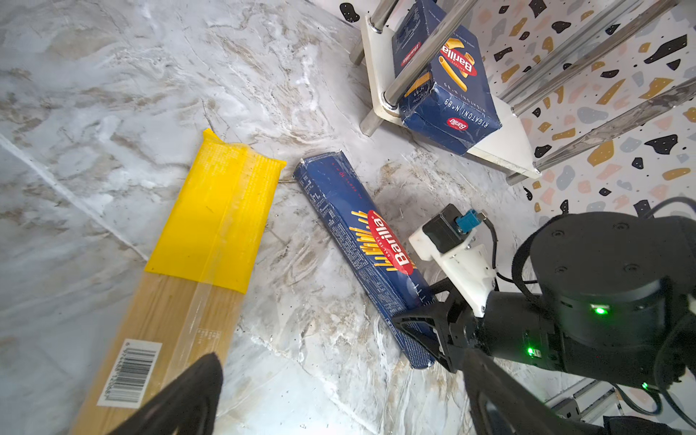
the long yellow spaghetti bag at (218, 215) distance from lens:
9.0 inches.
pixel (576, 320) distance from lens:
5.5 inches.
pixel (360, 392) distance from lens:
10.4 inches.
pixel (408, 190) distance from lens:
16.4 inches.
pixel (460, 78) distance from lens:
13.7 inches.
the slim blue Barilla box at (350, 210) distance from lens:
11.3 inches.
